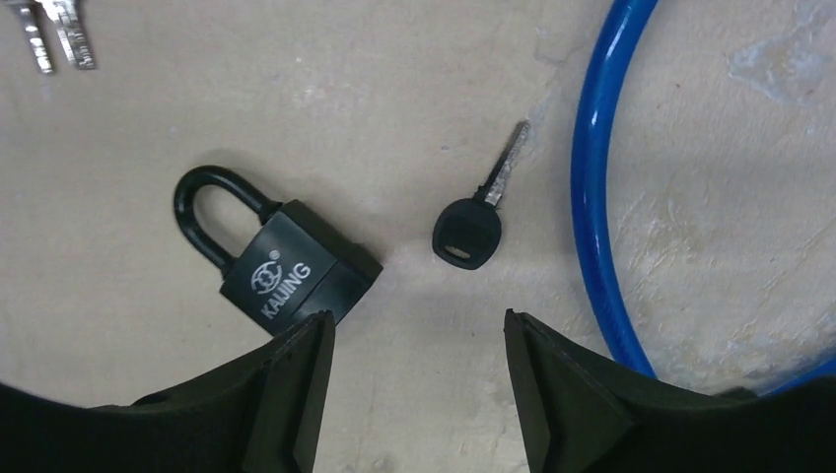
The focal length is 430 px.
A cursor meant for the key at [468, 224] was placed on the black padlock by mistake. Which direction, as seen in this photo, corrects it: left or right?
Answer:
right
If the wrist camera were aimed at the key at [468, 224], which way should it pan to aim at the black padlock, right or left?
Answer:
left
